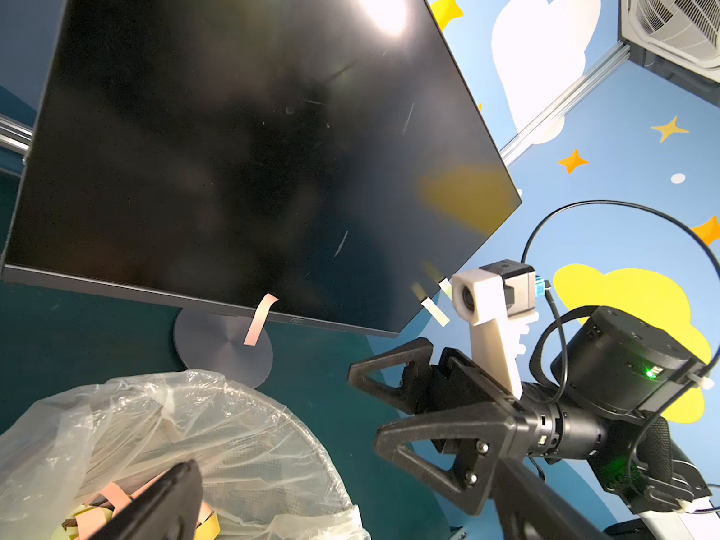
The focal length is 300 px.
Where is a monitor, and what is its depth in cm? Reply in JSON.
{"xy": [263, 148], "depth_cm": 26.7}
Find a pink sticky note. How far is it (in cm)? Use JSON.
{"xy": [269, 300], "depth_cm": 40.1}
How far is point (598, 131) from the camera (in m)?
0.727
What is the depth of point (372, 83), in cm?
27.2
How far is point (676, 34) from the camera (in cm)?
59.3
